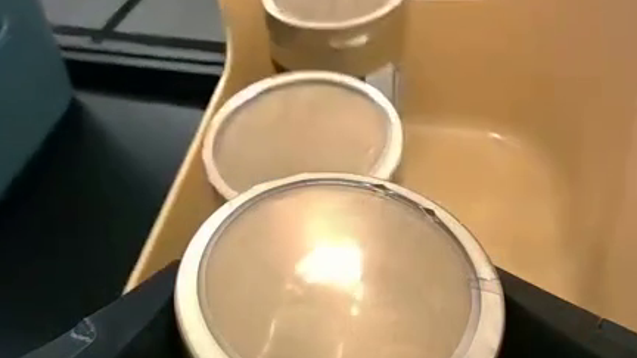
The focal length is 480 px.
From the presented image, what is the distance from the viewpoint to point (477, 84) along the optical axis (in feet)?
0.906

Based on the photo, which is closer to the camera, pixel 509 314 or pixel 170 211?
pixel 509 314

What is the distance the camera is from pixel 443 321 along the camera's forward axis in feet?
0.266

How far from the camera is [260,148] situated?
0.148m

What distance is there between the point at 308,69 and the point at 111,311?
0.473 feet

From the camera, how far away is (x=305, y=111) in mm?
155

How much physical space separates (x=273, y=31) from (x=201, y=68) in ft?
0.575

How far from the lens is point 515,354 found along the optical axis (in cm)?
8.3

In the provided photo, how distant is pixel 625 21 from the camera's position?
0.205 meters

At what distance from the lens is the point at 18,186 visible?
29.0 cm

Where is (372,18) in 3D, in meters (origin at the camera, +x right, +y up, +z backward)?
(0.020, 0.060, -0.183)

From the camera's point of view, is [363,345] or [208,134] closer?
[363,345]

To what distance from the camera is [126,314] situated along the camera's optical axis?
0.074 meters

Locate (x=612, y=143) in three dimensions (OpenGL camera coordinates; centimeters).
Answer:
(13.0, 1.5, -21.9)

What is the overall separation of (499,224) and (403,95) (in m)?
0.094

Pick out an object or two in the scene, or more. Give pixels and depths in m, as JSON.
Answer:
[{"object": "tan-lidded spice jar", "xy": [335, 295], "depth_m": 0.086}]

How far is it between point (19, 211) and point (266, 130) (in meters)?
0.224

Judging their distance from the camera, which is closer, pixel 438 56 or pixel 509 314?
pixel 509 314
